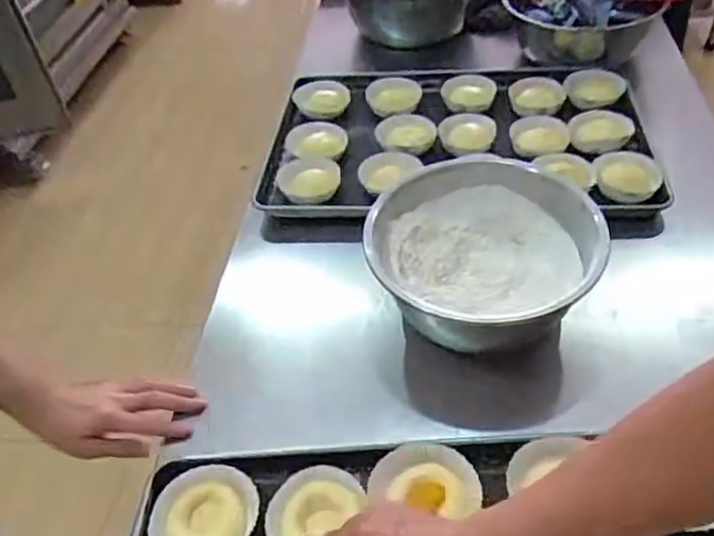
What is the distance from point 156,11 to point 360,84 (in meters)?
1.549

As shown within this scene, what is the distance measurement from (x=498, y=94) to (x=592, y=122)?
0.599ft

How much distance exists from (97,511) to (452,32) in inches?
43.52

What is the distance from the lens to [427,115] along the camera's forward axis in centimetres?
110.2

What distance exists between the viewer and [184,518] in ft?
2.029

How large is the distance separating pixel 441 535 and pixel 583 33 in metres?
0.936

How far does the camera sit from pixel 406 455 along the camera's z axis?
2.077ft

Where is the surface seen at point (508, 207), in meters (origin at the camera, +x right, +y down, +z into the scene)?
(0.195, -0.077, 0.813)

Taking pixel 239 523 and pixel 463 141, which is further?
pixel 463 141

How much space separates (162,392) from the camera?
73.2 centimetres

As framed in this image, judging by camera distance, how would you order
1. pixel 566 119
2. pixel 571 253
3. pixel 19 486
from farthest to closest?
pixel 566 119 → pixel 19 486 → pixel 571 253

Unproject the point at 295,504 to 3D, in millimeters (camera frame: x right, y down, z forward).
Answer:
(-59, 229, 622)

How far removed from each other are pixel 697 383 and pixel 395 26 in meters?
1.075

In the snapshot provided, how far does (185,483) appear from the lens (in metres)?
0.634

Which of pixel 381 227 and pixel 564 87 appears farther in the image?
pixel 564 87

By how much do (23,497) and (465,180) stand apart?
0.760 metres

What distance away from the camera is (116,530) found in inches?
38.28

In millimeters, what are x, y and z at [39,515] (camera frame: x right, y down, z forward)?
(-451, 352, 925)

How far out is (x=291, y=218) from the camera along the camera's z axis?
93.3cm

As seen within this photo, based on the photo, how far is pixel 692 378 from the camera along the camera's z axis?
0.440 m

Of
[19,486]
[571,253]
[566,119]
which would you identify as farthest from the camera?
[566,119]

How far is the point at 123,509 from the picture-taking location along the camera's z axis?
38.70 inches

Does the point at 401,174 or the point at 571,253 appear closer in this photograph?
the point at 571,253
